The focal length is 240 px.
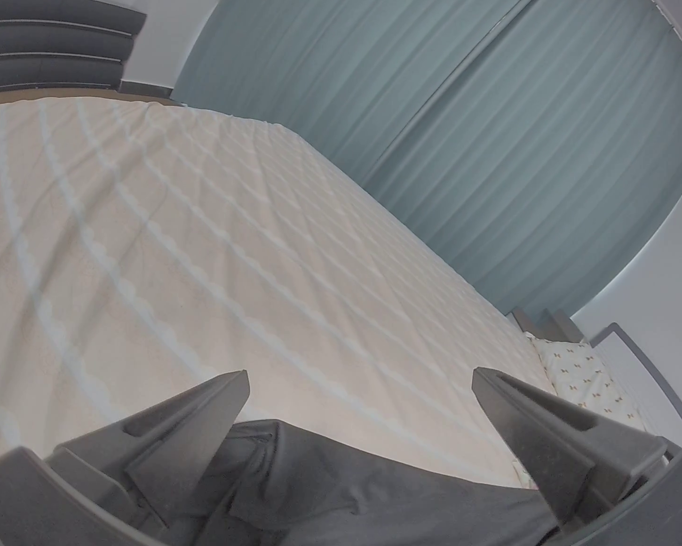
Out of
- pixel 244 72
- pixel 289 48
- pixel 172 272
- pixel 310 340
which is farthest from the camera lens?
pixel 244 72

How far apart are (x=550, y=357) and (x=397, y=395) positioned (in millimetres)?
1135

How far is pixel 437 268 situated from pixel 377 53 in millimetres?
1200

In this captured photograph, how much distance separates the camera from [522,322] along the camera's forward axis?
131.6 cm

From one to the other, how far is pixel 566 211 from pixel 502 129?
24.19 inches

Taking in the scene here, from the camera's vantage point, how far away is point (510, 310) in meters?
1.428

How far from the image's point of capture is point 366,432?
245 millimetres

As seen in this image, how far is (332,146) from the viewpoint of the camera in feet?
4.305

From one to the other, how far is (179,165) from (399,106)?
3.916 ft

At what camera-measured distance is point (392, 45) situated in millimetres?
976

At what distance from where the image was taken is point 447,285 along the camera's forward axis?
82.0 centimetres

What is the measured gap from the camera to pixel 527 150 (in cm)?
98.9

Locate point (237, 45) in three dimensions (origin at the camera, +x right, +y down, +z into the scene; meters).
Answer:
(-0.737, -1.511, 1.180)

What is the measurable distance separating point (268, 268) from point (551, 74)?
65.08 inches

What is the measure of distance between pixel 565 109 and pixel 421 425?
5.302 ft

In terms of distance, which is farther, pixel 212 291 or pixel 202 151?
pixel 202 151

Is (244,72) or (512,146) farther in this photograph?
(244,72)

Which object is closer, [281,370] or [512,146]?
[281,370]

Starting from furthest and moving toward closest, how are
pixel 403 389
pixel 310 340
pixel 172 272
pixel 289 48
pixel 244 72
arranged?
pixel 244 72 > pixel 289 48 > pixel 403 389 > pixel 310 340 > pixel 172 272

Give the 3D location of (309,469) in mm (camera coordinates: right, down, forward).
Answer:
(-29, 169, 178)

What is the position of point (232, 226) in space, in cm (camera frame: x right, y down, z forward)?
(-16.3, -6.7, 34.5)

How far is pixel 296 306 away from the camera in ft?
1.051

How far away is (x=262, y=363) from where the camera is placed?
0.773ft
